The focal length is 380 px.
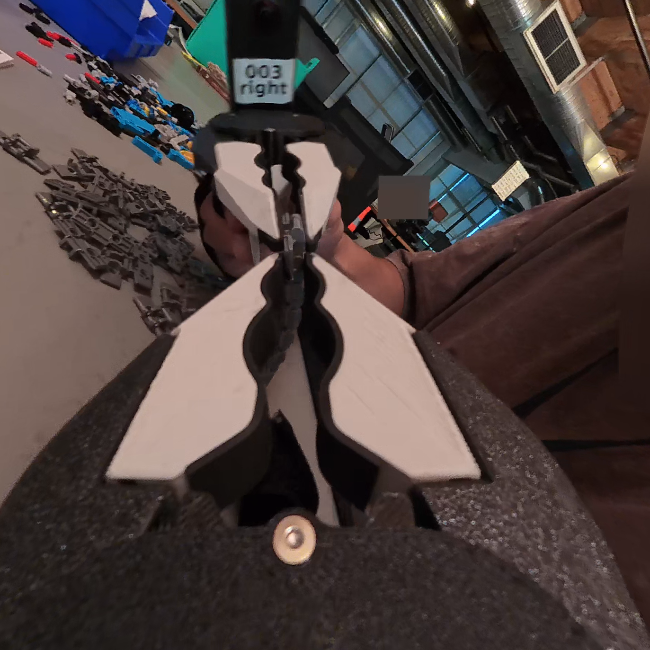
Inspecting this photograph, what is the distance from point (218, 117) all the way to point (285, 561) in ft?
0.845

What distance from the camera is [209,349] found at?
88mm

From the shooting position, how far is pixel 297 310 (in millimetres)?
151

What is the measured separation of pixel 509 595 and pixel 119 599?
47 millimetres

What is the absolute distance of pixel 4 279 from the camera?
0.164m

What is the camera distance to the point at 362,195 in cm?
157.0

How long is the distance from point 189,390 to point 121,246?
200 millimetres

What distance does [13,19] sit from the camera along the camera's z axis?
0.345 m

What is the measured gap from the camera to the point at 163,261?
0.270 meters

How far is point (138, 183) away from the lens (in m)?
0.306

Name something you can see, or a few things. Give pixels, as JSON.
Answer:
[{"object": "single dark link chain", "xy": [287, 310]}]

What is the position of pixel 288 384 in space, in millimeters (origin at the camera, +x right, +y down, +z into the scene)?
(-31, 43, 298)

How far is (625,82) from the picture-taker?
3.834 meters

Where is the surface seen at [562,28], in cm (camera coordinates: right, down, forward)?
(202.1, -257.7, 321.8)
